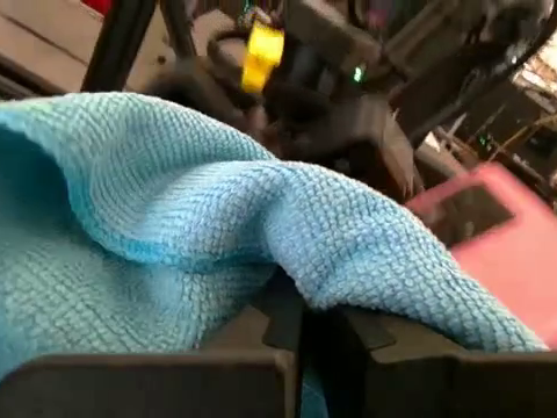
distance from camera to pixel (419, 28) (centimetres) = 32
estimated depth of pixel (308, 63) (centimetres) = 22
pixel (101, 311) camera distance (centimetres) = 9
depth reading for pixel (388, 259) (centimetres) = 7
camera range to pixel (176, 174) (centimetres) = 10
pixel (229, 201) range from camera (centimetres) = 8
pixel (281, 285) depth value (centimetres) = 8
